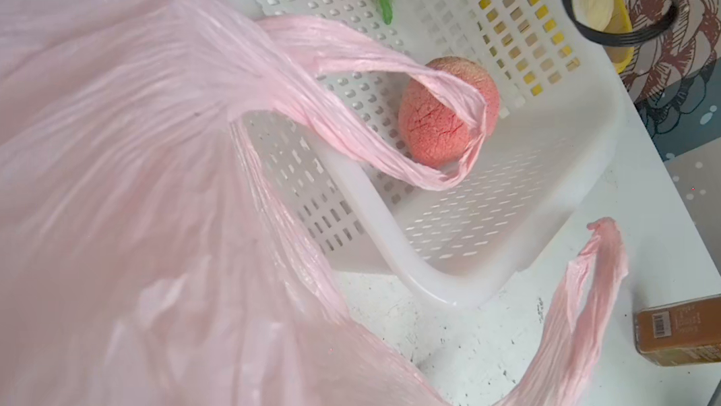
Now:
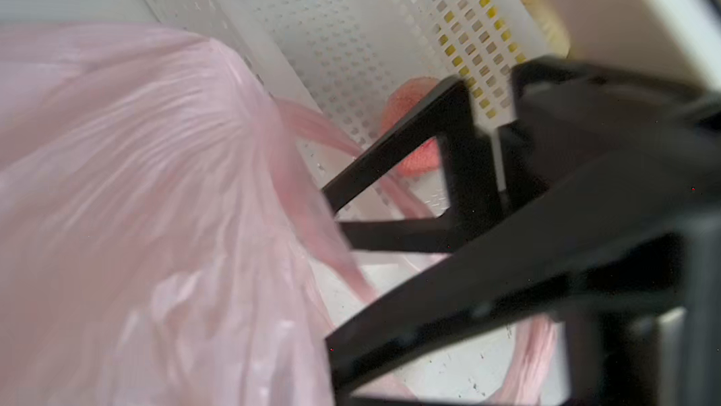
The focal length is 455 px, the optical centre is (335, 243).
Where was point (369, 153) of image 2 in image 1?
moved
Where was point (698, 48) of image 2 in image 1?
moved
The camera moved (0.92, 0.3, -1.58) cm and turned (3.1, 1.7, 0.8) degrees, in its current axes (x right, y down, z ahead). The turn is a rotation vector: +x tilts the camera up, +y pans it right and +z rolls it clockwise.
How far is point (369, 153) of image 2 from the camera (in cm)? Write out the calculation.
Same point in image 1: it moved, so can't triangulate
Depth ≈ 15.6 cm
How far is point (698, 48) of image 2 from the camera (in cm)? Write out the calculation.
Same point in image 1: it moved, so can't triangulate
Depth ≈ 9.3 cm
